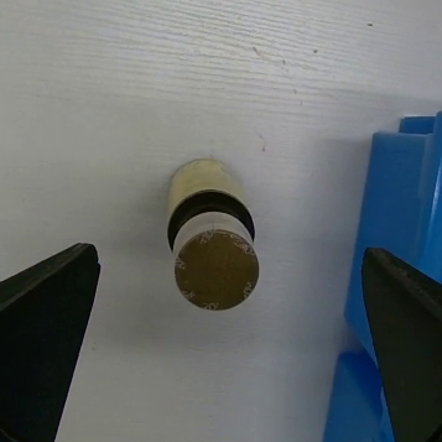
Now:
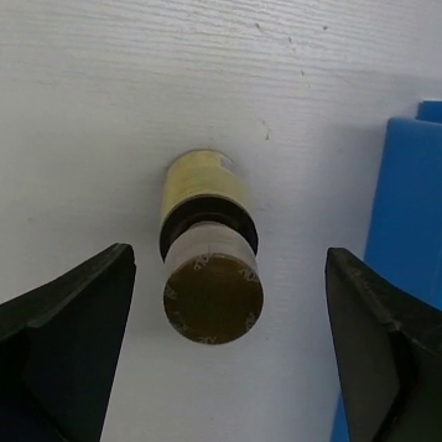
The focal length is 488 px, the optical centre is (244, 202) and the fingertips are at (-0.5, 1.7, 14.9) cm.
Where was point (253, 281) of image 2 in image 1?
[250, 254]
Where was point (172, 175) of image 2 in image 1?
[177, 180]
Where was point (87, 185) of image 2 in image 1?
[95, 196]
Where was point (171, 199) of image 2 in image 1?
[176, 198]
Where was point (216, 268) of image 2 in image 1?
[219, 242]
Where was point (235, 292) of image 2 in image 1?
[235, 263]
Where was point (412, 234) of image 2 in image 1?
[394, 236]
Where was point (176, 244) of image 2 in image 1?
[183, 228]
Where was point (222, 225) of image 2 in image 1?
[223, 213]
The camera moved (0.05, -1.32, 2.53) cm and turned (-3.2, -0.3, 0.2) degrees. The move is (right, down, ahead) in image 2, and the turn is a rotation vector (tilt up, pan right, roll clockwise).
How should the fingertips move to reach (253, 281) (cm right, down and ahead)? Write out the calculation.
Match in image 1: (250, 254)
Lens distortion: small
Corrected for the turn = (250, 254) rotated by (3.2, 0.3, -0.2) degrees = (253, 227)
Parallax in y = 227 - 281 = -54 px
Pixels from centre = 227 - 202 = 25 px
Depth = (focal length · move down - pixels from centre · move ahead) / parallax = (488 · (-1.32) - 25 · 2.53) / (-54) = (-644.16 - 63.25) / (-54) = -707.41 / (-54) = 13.1 cm
Right of the camera = (x - centre x) · depth / focal length = (253 - 244) · 13.1 / 488 = 0.2 cm
Down from the camera = (y - centre y) · depth / focal length = (281 - 202) · 13.1 / 488 = 2.1 cm
Offset = (right, down, depth) - fingertips = (0.2, 2.1, 13.1) - (-0.5, 1.7, 14.9) = (0.7, 0.4, -1.8) cm
If I closed now, would that point be between the fingertips? maybe
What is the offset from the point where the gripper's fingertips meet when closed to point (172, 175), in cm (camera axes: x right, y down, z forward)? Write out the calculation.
Match in image 1: (177, 180)
Lens distortion: small
Corrected for the turn = (177, 180) rotated by (3.2, 0.3, -0.2) degrees = (179, 153)
Parallax in y = 153 - 175 = -22 px
Pixels from centre = 153 - 202 = -49 px
Depth = (focal length · move down - pixels from centre · move ahead) / parallax = (488 · (-1.32) - (-49) · 2.53) / (-22) = (-644.16 - (-123.97)) / (-22) = -520.19 / (-22) = 23.6 cm
Right of the camera = (x - centre x) · depth / focal length = (172 - 244) · 23.6 / 488 = -3.5 cm
Down from the camera = (y - centre y) · depth / focal length = (175 - 202) · 23.6 / 488 = -1.3 cm
Offset = (right, down, depth) - fingertips = (-3.5, -1.3, 23.6) - (-0.5, 1.7, 14.9) = (-3.0, -3.0, 8.7) cm
If I closed now, would that point be between the fingertips? no
